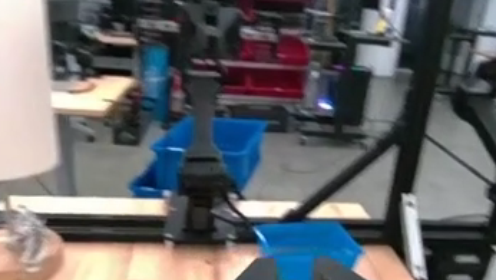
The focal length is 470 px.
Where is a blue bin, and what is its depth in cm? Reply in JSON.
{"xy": [326, 237], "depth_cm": 80.9}
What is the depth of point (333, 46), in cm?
378.3
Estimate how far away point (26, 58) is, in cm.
58.8
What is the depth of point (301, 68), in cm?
410.7
